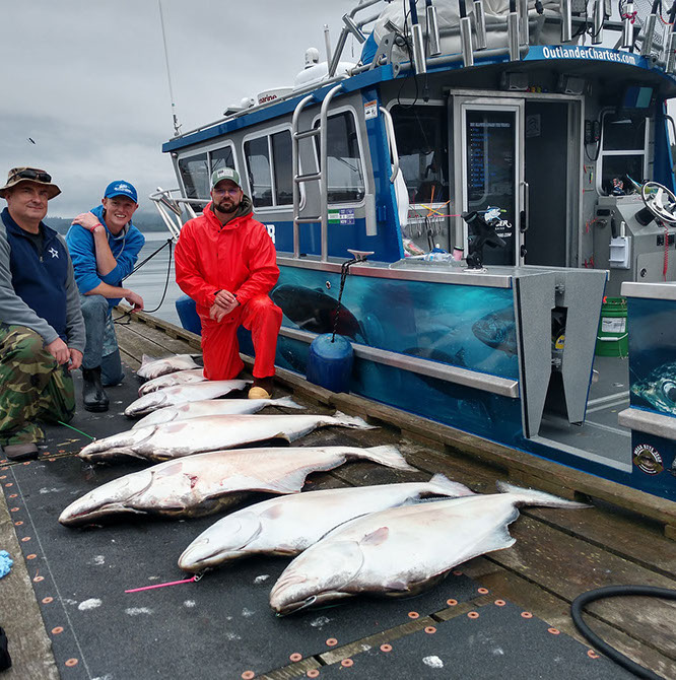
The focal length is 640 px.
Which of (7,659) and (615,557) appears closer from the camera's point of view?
(7,659)

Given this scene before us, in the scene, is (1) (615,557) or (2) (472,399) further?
(2) (472,399)

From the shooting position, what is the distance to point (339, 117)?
4.97 m

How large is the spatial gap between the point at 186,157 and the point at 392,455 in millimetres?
5646

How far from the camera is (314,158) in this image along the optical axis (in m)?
5.46

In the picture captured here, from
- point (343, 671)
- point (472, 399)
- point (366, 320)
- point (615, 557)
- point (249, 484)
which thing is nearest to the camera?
point (343, 671)

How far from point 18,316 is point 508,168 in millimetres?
3805

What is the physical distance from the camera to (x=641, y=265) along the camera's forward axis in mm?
5203

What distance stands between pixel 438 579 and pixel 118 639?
1066mm

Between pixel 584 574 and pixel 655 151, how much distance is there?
4.82m

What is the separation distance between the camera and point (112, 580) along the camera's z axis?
7.86ft

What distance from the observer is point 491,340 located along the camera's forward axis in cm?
366

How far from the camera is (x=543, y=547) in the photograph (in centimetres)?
250

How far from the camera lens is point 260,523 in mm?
2516

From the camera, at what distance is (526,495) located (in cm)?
283

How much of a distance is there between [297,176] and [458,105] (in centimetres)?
135

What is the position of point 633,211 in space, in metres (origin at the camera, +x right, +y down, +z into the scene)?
(2.48, -1.08, 5.39)

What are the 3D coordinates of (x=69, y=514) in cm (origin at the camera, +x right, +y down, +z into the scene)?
(-114, 74, 272)

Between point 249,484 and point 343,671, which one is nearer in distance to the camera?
point 343,671

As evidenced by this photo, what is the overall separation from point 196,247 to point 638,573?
3.78m

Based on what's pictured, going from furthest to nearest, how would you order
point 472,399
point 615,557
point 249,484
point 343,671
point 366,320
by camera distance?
point 366,320 → point 472,399 → point 249,484 → point 615,557 → point 343,671

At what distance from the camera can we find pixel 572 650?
1.91 meters

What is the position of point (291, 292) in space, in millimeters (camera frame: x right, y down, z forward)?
(-419, -428, 5828)
